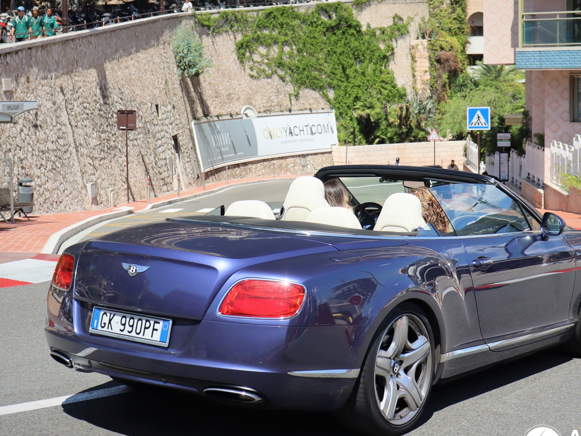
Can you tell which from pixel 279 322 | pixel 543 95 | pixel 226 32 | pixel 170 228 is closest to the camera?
pixel 279 322

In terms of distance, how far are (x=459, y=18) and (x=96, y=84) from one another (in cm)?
3859

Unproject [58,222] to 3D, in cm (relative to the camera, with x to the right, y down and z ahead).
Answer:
(-571, 12, 2041)

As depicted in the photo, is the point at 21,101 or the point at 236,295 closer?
the point at 236,295

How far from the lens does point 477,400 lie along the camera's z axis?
16.8 feet

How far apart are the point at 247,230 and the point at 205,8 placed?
51.3 m

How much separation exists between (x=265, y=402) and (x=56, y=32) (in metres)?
28.6

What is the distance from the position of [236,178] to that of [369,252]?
4385cm

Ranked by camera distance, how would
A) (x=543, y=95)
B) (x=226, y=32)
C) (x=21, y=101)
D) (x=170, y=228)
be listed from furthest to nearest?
(x=226, y=32)
(x=543, y=95)
(x=21, y=101)
(x=170, y=228)

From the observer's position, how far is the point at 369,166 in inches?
243

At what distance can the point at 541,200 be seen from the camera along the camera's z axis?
24.2 metres

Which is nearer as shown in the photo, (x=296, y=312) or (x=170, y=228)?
(x=296, y=312)

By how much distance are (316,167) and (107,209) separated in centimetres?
2748

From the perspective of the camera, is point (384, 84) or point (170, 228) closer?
point (170, 228)

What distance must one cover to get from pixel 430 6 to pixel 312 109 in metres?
14.6

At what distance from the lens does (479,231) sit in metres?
5.36

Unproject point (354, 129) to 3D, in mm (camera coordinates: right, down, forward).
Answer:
(4426, -6101, 56105)

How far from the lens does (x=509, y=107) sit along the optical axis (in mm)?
53625

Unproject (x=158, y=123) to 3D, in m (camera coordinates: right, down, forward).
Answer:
(-6.29, -4.50, 39.22)

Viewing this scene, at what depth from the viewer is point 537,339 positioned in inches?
219

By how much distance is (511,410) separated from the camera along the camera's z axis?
487 cm

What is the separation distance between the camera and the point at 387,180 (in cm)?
604

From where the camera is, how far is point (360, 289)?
13.6 ft
